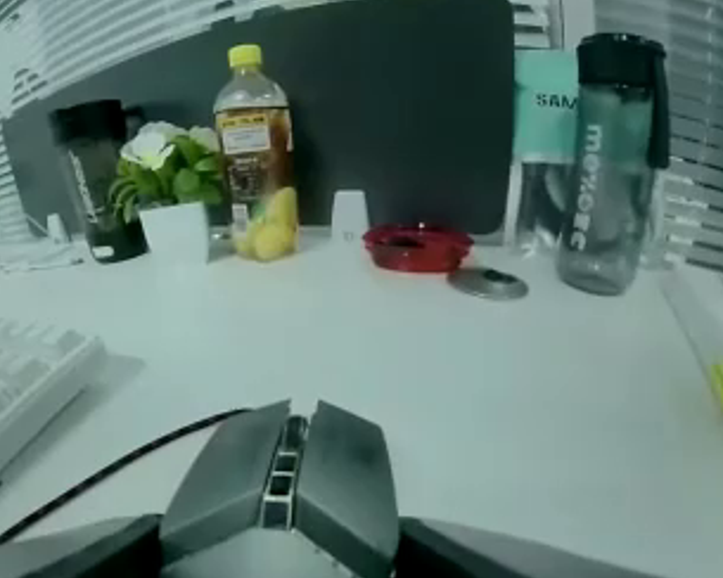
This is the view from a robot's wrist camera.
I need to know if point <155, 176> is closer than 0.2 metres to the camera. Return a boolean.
False
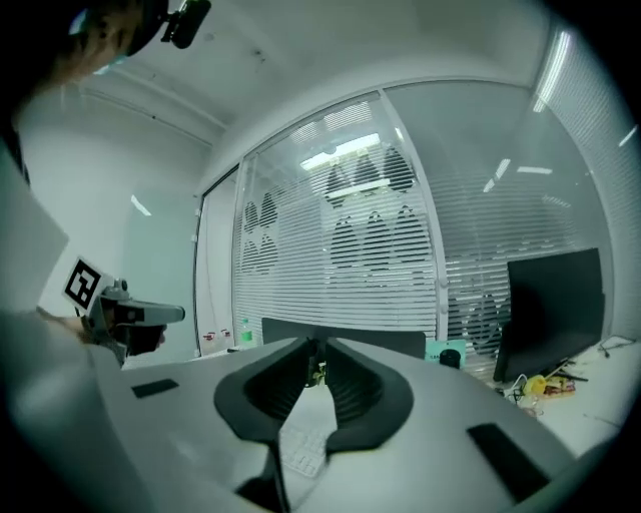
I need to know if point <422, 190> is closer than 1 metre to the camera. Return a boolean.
True
